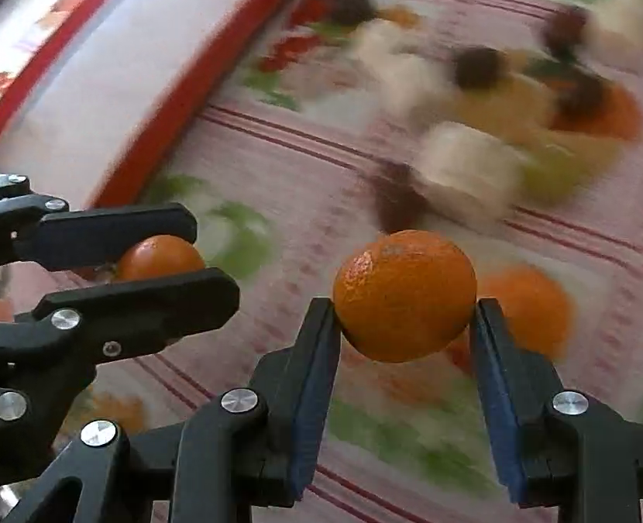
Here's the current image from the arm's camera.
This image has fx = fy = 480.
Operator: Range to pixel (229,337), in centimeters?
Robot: Approximately 19.3 centimeters
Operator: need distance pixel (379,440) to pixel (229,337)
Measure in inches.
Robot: Approximately 2.9 inches
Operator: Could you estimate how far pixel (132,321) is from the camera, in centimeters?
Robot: Approximately 11.0 centimeters
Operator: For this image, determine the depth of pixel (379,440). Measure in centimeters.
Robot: Approximately 15.8 centimeters
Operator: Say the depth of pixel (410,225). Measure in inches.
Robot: Approximately 7.0 inches
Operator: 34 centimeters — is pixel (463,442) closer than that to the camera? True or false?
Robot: True
